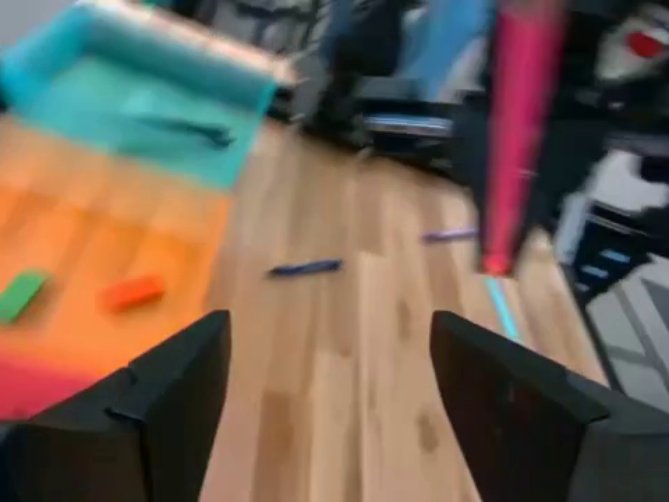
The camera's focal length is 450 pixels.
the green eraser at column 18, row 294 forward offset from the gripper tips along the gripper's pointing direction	21.4 centimetres.
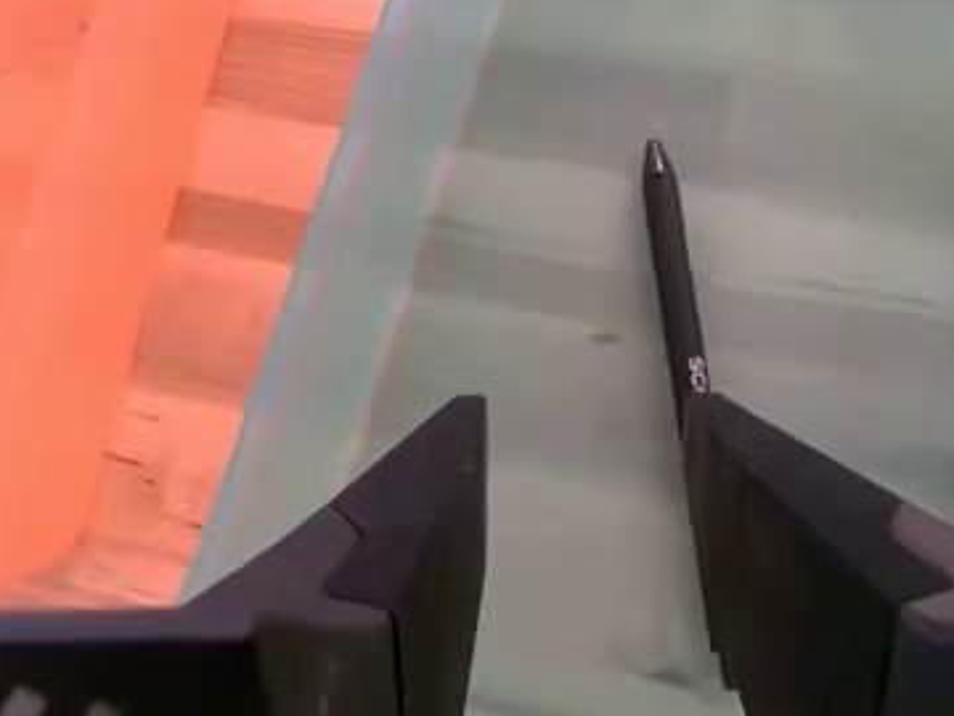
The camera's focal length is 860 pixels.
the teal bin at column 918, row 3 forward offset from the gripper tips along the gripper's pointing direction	17.3 centimetres.
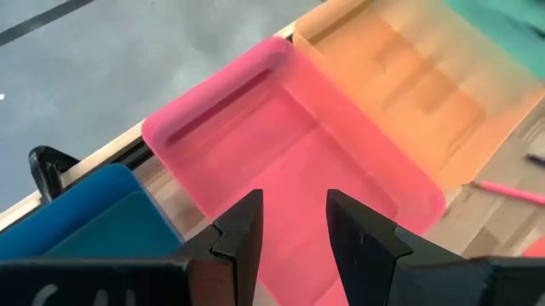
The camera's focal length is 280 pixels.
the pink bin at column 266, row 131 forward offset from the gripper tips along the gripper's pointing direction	23.2 centimetres.
